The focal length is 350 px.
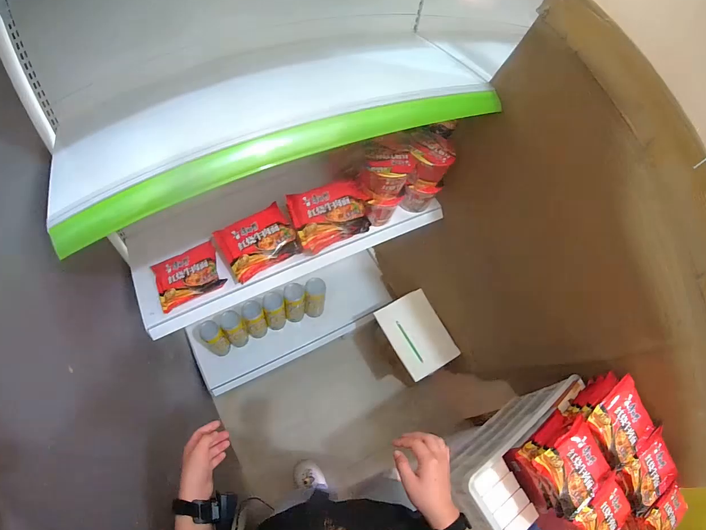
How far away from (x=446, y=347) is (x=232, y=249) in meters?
0.807

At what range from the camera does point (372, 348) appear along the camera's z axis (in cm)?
144.2

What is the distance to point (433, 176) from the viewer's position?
0.857 meters

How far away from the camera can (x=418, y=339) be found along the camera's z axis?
3.920 ft

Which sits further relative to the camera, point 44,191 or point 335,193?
point 335,193

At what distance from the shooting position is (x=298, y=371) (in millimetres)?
1347

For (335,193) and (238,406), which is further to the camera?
(238,406)

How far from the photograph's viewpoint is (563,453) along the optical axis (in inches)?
19.35

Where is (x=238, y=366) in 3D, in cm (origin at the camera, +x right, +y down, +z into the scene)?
(-43.6, 39.1, 124.7)

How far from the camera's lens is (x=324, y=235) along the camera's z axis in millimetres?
807

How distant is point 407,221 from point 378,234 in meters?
0.101

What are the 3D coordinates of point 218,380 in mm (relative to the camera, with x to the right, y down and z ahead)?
(-504, 437, 1193)

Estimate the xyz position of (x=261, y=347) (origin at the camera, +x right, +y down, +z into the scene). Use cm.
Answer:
(-35.8, 32.5, 131.4)

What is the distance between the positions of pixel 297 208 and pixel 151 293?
0.417 m

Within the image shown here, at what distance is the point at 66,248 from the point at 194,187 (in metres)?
0.209

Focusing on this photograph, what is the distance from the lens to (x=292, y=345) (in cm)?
140.3

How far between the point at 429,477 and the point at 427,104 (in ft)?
1.974

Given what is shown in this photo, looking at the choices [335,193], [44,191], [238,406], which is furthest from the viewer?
[238,406]

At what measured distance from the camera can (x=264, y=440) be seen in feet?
3.950

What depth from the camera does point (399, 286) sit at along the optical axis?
1380 millimetres

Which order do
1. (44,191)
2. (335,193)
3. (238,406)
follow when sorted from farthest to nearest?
(238,406) → (335,193) → (44,191)

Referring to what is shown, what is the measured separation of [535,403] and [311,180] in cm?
81.3
